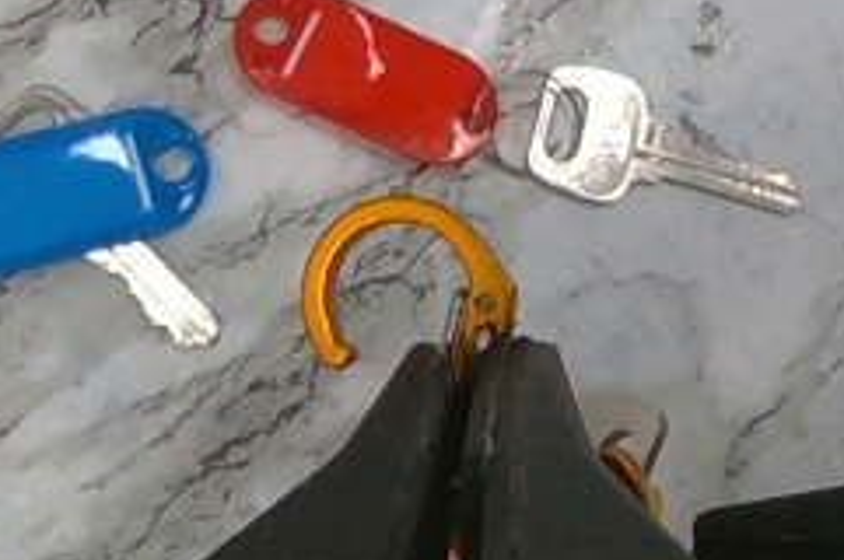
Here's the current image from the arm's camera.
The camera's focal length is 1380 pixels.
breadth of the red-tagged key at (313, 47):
20mm.
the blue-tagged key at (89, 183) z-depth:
229mm.
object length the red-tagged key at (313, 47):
48mm.
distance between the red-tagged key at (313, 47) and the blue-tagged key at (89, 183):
45mm.
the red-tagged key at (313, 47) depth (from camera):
242mm.
